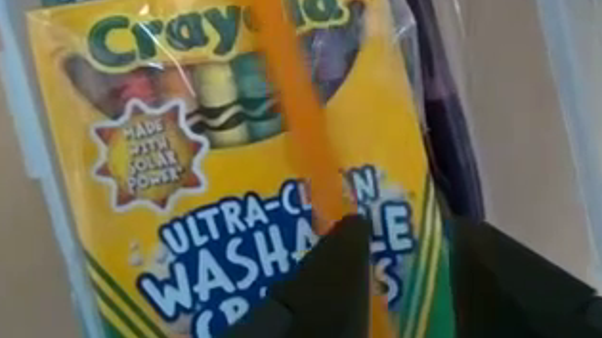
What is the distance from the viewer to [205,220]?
0.12 m

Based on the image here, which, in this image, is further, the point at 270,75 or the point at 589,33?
the point at 589,33

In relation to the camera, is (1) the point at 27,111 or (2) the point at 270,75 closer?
(2) the point at 270,75

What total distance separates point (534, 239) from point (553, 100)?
0.05 m

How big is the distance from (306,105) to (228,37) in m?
0.02

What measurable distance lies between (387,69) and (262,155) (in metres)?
0.03

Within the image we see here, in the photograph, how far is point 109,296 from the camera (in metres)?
0.12

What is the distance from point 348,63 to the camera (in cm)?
12.9

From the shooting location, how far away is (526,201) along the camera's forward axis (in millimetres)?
195

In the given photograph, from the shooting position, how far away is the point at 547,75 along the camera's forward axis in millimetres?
198

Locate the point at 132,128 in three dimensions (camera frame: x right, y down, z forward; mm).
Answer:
(-32, -8, 118)

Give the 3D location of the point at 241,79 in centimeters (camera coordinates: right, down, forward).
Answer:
(-1.2, -1.8, 12.4)

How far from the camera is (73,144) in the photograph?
11.5 cm

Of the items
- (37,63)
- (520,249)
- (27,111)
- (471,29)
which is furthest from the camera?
(471,29)

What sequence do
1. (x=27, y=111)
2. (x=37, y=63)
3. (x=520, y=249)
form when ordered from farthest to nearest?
(x=27, y=111) → (x=37, y=63) → (x=520, y=249)

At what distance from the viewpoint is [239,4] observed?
125 millimetres

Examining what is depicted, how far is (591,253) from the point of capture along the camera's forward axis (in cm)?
20.3

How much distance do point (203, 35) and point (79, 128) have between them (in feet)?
0.10

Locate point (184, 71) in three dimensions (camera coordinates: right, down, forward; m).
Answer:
(-0.023, -0.019, 0.122)

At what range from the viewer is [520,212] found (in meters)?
0.19

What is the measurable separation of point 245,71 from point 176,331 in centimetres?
5.2

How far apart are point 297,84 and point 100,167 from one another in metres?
0.04

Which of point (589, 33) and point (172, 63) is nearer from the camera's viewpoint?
point (172, 63)
